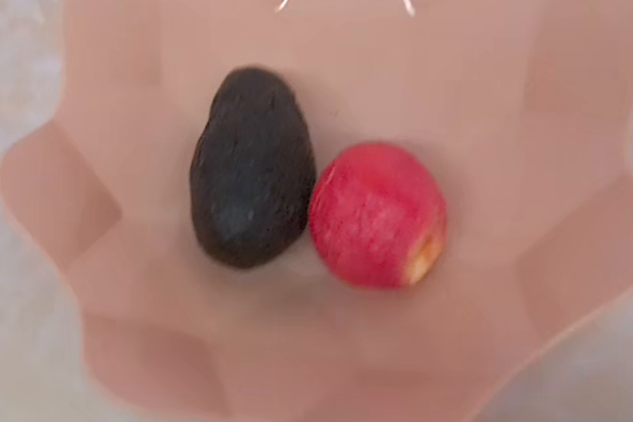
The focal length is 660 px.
<question>Along a one-metre shelf, which could you line up fewer of, end to end: the grape-side avocado or the fruit bowl near column 434, row 50?</question>
<answer>the fruit bowl</answer>
<question>If each were laid down on its own shelf, which would need the shorter shelf, the fruit bowl near column 434, row 50 or the grape-side avocado?</question>
<answer>the grape-side avocado</answer>
